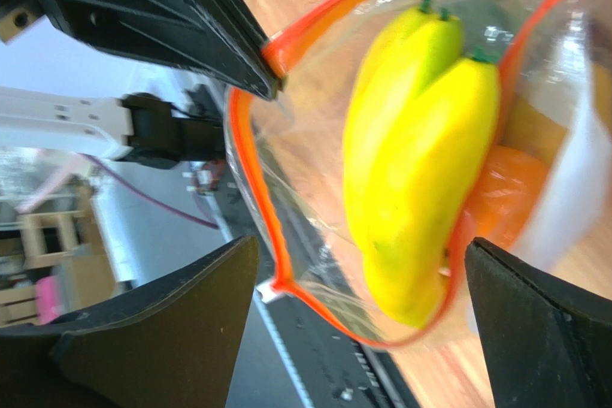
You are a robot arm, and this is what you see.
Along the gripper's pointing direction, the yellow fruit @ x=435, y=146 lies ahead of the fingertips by 0.6 inches.
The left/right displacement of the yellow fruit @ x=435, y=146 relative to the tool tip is 1.0 inches to the right.
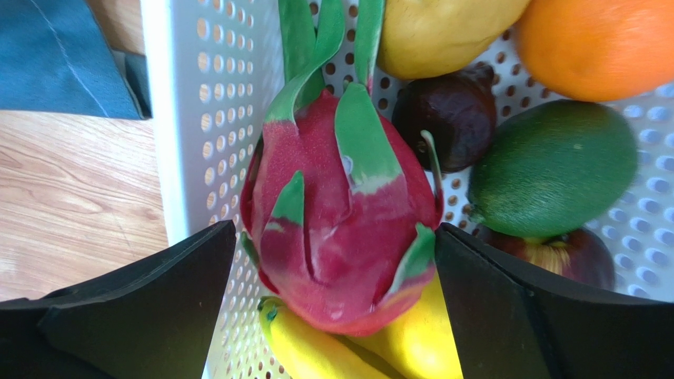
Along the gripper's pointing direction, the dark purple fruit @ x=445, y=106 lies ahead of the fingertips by 1.8 inches.
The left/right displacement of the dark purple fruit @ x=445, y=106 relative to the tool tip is 2.1 inches to the right.
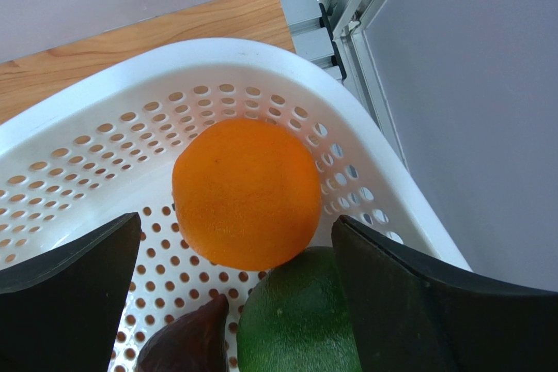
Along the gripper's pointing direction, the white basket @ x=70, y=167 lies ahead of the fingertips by 1.1 inches.
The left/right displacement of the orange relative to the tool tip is 0.2 inches to the right.
